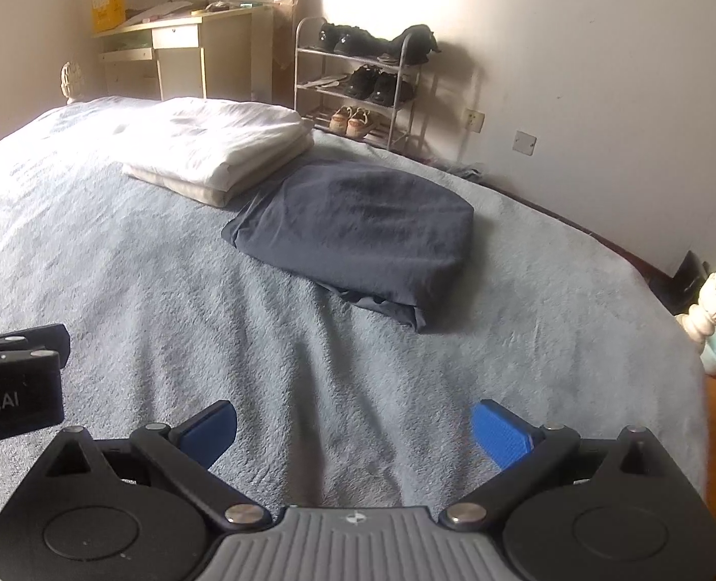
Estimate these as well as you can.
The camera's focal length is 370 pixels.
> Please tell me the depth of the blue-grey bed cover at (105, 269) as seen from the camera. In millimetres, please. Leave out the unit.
379
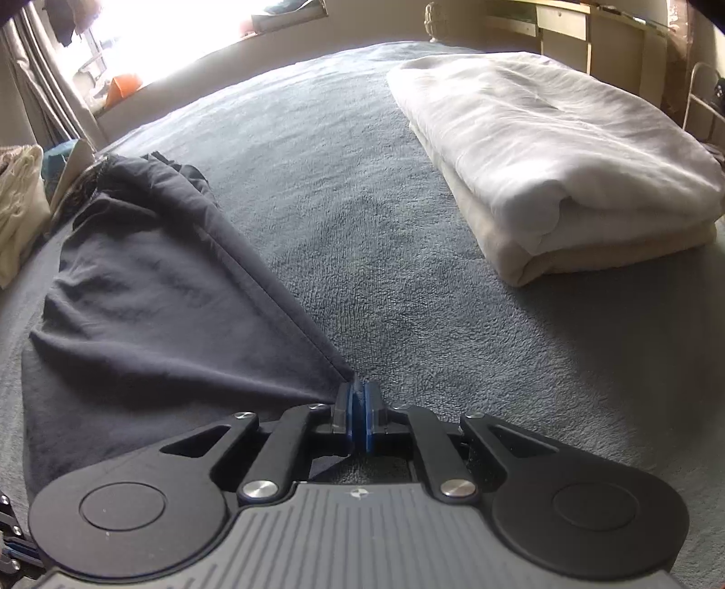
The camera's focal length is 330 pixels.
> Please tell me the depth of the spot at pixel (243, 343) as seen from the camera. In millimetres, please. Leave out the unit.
191
